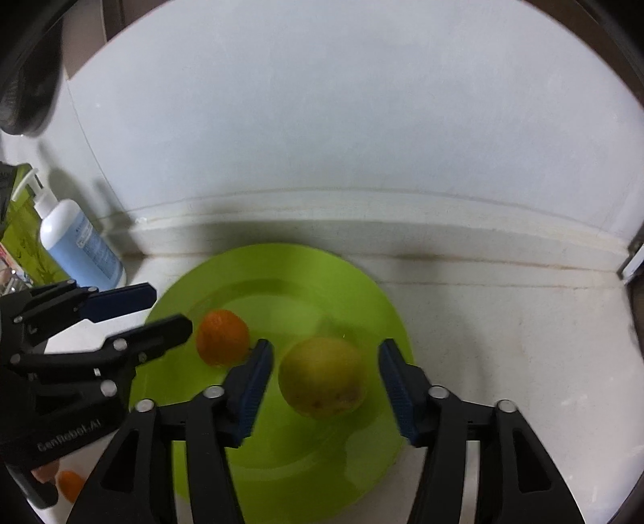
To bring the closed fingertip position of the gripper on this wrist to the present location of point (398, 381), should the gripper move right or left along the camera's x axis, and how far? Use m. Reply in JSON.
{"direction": "right", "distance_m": 0.026}

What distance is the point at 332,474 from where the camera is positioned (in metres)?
0.113

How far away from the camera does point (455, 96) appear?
11.5cm

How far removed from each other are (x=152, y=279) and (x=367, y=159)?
0.252 meters

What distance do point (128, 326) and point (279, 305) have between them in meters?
0.173

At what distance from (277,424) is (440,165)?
0.219m

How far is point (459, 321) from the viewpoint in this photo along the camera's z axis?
0.182 m

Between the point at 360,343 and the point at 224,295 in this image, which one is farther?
the point at 224,295

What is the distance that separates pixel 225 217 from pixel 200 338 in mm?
115

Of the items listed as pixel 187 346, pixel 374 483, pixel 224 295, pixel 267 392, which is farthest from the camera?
pixel 224 295

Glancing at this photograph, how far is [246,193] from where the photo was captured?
200 millimetres

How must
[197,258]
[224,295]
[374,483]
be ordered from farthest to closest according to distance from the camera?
[197,258], [224,295], [374,483]

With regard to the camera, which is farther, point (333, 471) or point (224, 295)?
point (224, 295)

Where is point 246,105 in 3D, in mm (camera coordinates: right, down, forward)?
(-55, -118, 136)

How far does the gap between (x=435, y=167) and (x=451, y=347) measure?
13.9 centimetres

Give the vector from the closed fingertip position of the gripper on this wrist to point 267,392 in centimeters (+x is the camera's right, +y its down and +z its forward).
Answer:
(-4.2, 4.4, 2.7)

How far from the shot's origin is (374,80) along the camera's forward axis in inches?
4.62

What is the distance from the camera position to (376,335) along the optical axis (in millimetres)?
165

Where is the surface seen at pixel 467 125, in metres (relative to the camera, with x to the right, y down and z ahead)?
(0.100, -0.106, 0.130)

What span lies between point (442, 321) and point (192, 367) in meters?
0.204

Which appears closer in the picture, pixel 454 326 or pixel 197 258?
pixel 454 326

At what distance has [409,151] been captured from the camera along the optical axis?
0.157m

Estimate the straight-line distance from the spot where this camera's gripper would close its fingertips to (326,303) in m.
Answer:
0.062

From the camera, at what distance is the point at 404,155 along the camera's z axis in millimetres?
160

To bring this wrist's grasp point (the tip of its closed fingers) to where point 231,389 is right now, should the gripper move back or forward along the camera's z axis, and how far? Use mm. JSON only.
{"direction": "back", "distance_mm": 50}

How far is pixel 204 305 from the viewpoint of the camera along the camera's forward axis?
0.194 meters

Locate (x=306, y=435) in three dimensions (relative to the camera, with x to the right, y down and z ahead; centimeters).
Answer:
(-1.2, 10.2, 13.6)
